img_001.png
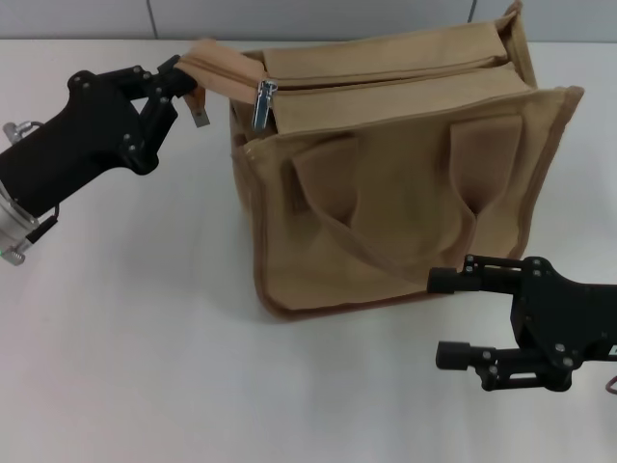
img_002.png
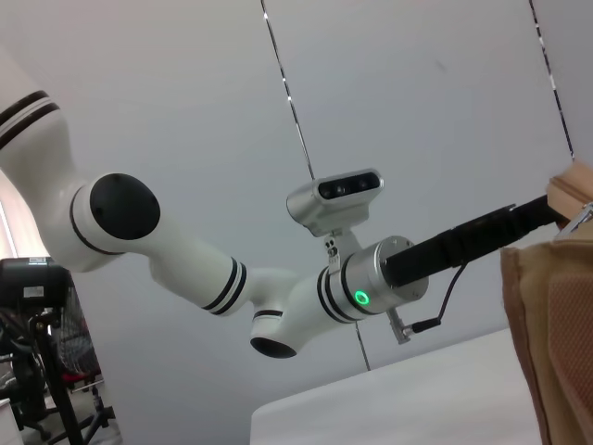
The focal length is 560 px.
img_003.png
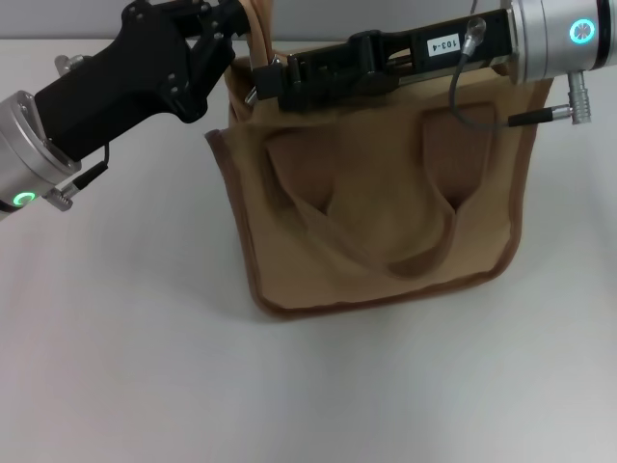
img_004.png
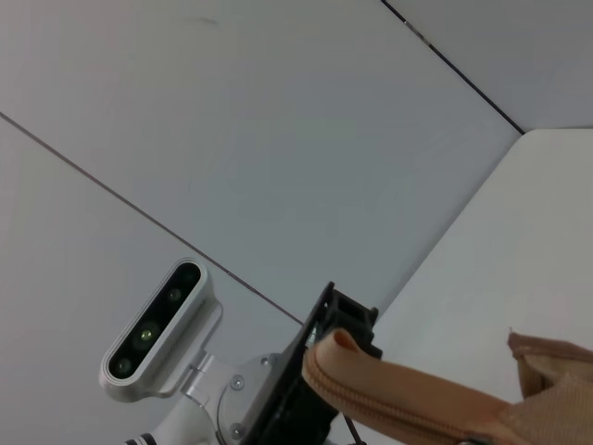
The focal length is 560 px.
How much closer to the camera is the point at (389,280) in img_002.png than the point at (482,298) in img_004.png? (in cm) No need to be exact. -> 13
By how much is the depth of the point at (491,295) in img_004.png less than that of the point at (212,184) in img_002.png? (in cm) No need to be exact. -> 26
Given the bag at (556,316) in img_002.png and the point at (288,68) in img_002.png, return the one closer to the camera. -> bag at (556,316) in img_002.png
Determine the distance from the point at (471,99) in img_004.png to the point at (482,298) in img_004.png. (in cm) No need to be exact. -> 29
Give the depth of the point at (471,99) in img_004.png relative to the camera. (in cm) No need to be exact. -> 76
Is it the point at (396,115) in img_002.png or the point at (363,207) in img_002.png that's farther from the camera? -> point at (396,115) in img_002.png
